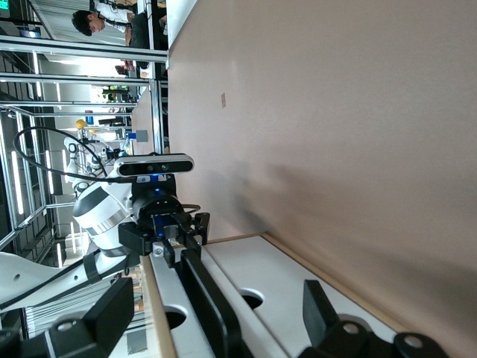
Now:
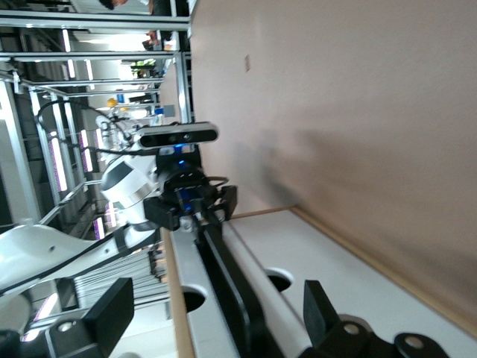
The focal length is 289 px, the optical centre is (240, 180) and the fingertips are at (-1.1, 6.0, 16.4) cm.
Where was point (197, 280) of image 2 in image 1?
[178, 300]
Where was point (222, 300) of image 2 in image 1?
[201, 318]
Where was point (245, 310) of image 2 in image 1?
[223, 323]
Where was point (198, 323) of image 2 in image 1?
[181, 338]
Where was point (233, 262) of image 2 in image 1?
[212, 282]
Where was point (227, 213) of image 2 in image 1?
[204, 238]
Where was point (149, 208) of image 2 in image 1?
[124, 233]
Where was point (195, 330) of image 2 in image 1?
[178, 344]
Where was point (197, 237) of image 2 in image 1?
[169, 262]
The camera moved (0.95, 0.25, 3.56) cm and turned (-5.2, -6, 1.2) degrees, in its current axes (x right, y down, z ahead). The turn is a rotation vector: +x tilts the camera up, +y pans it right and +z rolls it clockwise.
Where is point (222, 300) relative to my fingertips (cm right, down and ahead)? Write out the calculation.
Same point in image 1: (201, 318)
Lens distortion: small
Corrected for the turn = (201, 318) rotated by (5.2, 6, -1.2) degrees = (235, 287)
Disparity in x = 235 - 222 = 13 px
Pixels from centre = 235 - 240 = -5 px
Depth = (focal length * move right - pixels from centre * move ahead) / disparity = (289 * 0.95 - (-5) * 3.56) / 13 = (274.55 - (-17.8)) / 13 = 292.35 / 13 = 22.5 cm
Right of the camera = (x - centre x) * depth / focal length = (222 - 240) * 22.5 / 289 = -1.4 cm
Down from the camera = (y - centre y) * depth / focal length = (300 - 180) * 22.5 / 289 = 9.3 cm
Offset = (right, down, depth) - fingertips = (-1.4, 9.3, 22.5) - (-1.1, 6.0, 16.4) = (-0.3, 3.3, 6.1) cm
Would the fingertips close on that exact spot? no
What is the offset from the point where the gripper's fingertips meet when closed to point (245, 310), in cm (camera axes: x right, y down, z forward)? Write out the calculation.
Same point in image 1: (223, 323)
Lens distortion: small
Corrected for the turn = (223, 323) rotated by (5.2, 6, -1.2) degrees = (256, 292)
Disparity in y = 292 - 310 = -18 px
Pixels from centre = 292 - 180 = 112 px
Depth = (focal length * move down - pixels from centre * move ahead) / disparity = (289 * 0.25 - 112 * 3.56) / (-18) = (72.25 - 398.72) / (-18) = -326.47 / (-18) = 18.1 cm
Right of the camera = (x - centre x) * depth / focal length = (245 - 240) * 18.1 / 289 = 0.3 cm
Down from the camera = (y - centre y) * depth / focal length = (310 - 180) * 18.1 / 289 = 8.1 cm
Offset = (right, down, depth) - fingertips = (0.3, 8.1, 18.1) - (-1.1, 6.0, 16.4) = (1.4, 2.1, 1.7) cm
Would the fingertips close on that exact spot? no
